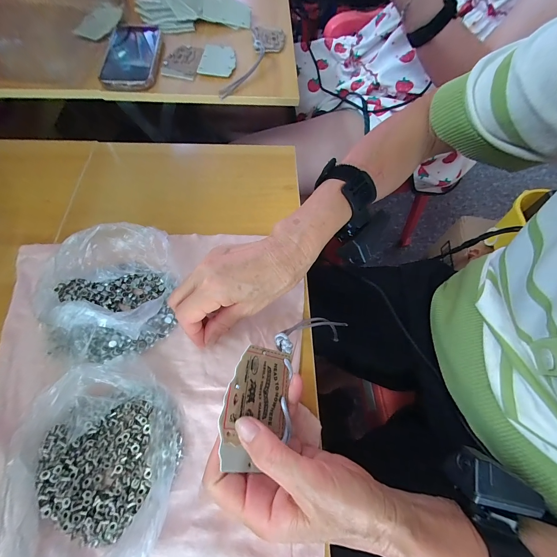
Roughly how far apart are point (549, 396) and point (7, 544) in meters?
0.412

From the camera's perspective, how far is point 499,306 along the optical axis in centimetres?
28.6

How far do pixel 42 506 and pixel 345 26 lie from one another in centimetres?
96.0

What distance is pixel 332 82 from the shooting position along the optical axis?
625mm

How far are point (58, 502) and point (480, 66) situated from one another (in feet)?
1.589

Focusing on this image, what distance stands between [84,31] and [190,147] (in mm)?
279

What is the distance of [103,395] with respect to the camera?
22.9 centimetres

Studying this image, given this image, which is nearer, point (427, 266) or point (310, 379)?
point (310, 379)

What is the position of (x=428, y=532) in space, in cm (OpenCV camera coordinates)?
(10.1, 17.1, 18.0)

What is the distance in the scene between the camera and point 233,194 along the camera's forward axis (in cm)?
36.6

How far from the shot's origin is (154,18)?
0.454 m

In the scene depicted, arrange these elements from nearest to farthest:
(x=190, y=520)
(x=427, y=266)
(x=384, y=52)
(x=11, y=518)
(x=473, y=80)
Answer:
(x=11, y=518) → (x=190, y=520) → (x=473, y=80) → (x=427, y=266) → (x=384, y=52)

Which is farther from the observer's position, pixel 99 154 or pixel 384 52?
pixel 384 52

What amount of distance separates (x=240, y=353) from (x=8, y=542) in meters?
0.180

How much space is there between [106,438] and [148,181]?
296 millimetres

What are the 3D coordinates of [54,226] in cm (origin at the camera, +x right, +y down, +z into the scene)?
(-27.0, -6.3, 32.1)

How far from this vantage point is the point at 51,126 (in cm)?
73.9

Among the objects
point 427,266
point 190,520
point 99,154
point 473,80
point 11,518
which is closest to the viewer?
point 11,518

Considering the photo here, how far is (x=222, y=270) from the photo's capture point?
220 mm

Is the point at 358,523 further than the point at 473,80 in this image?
No

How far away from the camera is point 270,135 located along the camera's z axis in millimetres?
550

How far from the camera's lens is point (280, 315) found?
28.2cm

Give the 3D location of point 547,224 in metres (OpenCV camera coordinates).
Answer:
(0.223, -0.044, 0.221)
